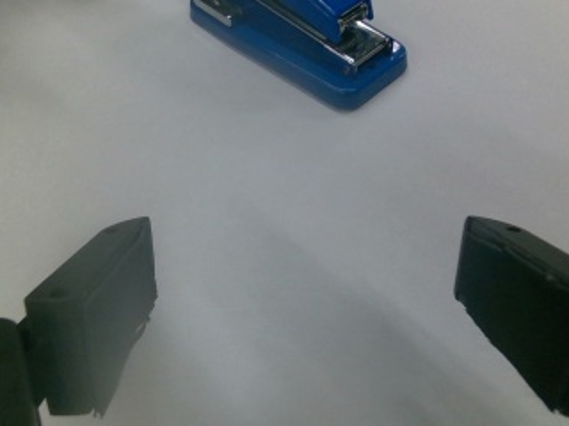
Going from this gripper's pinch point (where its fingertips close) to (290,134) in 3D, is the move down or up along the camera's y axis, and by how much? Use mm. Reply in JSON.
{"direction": "up", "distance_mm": 44}

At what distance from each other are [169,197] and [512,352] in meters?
0.14

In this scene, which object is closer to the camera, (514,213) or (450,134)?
(514,213)

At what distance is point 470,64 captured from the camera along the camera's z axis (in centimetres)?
19.7

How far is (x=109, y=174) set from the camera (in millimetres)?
178

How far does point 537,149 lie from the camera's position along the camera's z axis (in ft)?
0.55

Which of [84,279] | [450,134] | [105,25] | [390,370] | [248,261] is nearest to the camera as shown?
[84,279]

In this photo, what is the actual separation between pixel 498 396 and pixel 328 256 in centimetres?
7.0

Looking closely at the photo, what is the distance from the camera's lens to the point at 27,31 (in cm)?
24.6

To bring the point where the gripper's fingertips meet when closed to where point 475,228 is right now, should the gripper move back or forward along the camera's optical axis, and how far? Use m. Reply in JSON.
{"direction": "back", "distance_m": 0.023}

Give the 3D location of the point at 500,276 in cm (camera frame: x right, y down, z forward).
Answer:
(4.5, 1.3, 8.2)

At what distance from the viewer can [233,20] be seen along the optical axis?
0.21 meters

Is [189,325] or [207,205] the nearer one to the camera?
[189,325]

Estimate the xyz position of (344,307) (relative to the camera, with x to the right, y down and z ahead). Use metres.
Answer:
(0.021, 0.034, 0.139)

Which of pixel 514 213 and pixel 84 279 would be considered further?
pixel 514 213

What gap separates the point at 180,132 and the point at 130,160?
0.03 meters

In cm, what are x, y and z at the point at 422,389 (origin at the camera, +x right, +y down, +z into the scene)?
(4.4, 5.6, 12.4)

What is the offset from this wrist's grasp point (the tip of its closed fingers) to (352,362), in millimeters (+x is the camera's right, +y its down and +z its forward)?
(18, 44, 17)

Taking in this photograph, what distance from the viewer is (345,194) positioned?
6.40 inches

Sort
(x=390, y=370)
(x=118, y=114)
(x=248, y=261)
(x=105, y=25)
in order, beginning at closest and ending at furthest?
(x=390, y=370), (x=248, y=261), (x=118, y=114), (x=105, y=25)

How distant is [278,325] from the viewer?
13.7 cm

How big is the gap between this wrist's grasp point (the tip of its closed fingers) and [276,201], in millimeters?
53

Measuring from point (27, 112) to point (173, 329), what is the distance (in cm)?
15.4

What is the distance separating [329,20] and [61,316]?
162 millimetres

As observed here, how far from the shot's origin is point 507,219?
152 mm

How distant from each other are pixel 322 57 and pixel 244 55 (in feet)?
0.17

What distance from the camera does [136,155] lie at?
18.2cm
